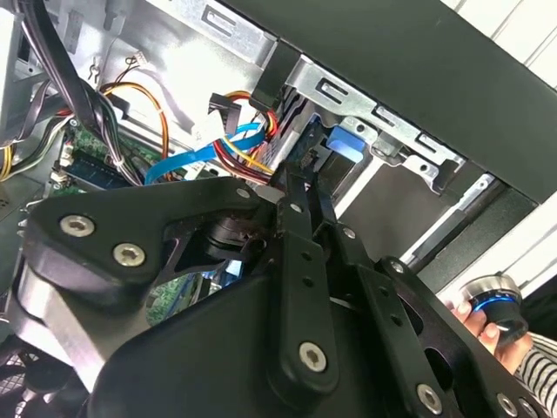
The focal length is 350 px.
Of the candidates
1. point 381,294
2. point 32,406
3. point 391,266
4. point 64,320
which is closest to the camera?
point 64,320

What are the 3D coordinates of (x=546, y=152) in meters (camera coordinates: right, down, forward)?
(0.107, -0.022, 0.135)

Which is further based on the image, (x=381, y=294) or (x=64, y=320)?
(x=381, y=294)

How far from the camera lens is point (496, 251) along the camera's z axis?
1.260 ft

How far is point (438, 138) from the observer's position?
13.3 centimetres

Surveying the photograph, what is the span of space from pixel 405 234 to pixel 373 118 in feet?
0.263

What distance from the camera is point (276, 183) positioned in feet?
0.488

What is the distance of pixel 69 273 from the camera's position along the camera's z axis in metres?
0.064

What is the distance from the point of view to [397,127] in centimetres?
13.7

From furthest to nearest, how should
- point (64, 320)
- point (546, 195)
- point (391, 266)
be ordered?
point (546, 195), point (391, 266), point (64, 320)

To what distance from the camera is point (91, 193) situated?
7.8cm

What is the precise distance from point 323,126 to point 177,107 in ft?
0.608

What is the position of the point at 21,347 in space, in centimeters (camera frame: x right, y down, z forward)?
(-25.3, 13.9, 33.8)

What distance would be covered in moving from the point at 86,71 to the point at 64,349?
0.223m

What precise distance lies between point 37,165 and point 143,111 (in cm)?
12.4

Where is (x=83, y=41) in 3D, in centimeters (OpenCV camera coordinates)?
(-12.6, -10.8, 22.3)

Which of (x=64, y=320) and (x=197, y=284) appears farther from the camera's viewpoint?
(x=197, y=284)

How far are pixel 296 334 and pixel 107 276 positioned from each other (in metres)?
0.037

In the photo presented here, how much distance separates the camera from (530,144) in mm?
134

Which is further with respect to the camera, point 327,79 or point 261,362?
point 327,79

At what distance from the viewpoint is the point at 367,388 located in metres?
0.071

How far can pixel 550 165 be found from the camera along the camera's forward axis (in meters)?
0.138

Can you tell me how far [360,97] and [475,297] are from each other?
36.3 cm
